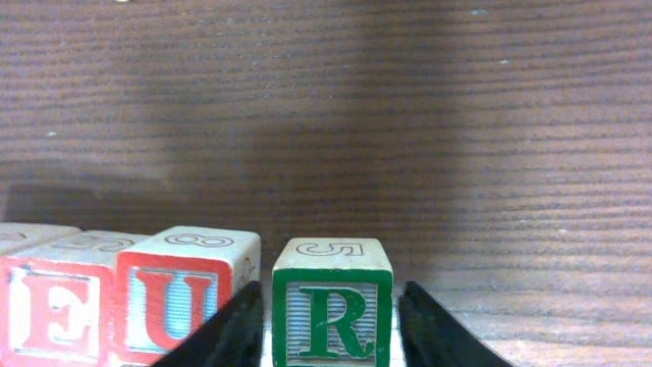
distance, fingertips to the wooden cube located at 57,273 ... 7 cm
